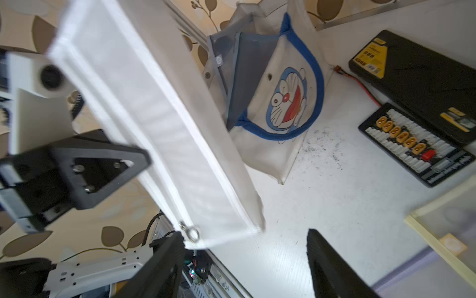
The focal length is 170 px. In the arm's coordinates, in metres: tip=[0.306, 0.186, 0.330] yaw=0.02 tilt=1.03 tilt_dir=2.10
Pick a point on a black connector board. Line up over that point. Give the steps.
Black connector board: pixel (432, 157)
Where the gripper would land: (345, 226)
Gap right in the image ≈ 0.144 m
Gap up in the image ≈ 0.098 m
Image right, in the arm's axes = (cos(yaw), sin(yaw)) = (cos(0.02), sin(0.02)) = (1.000, 0.020)
Image up, in the arm's axes = (-sin(yaw), cos(yaw)) = (-0.020, 1.000)
Move = gap right × image right + gap up × image up = 0.144 × (1.000, 0.020) + 0.098 × (-0.020, 1.000) = (0.142, 0.101) m
Target = tip + move = (0.306, 0.186) + (0.142, 0.101) = (0.448, 0.287) m
Length of the move = √(0.142² + 0.101²) = 0.174 m
Already lined up (within 0.02 m)? 0.174 ≥ 0.02, so no
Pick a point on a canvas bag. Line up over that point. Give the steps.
Canvas bag: pixel (268, 131)
Where the gripper would land: (345, 226)
Gap right in the image ≈ -0.070 m
Gap up in the image ≈ 0.150 m
Image right, in the arm's axes = (cos(yaw), sin(yaw)) = (cos(0.02), sin(0.02)) = (1.000, 0.020)
Image up, in the arm's axes = (-sin(yaw), cos(yaw)) = (-0.020, 1.000)
Move = gap right × image right + gap up × image up = -0.070 × (1.000, 0.020) + 0.150 × (-0.020, 1.000) = (-0.073, 0.149) m
Target = tip + move = (0.306, 0.186) + (-0.073, 0.149) = (0.233, 0.335) m
Length of the move = √((-0.073)² + 0.149²) = 0.166 m
Already lined up (within 0.02 m)? 0.166 ≥ 0.02, so no
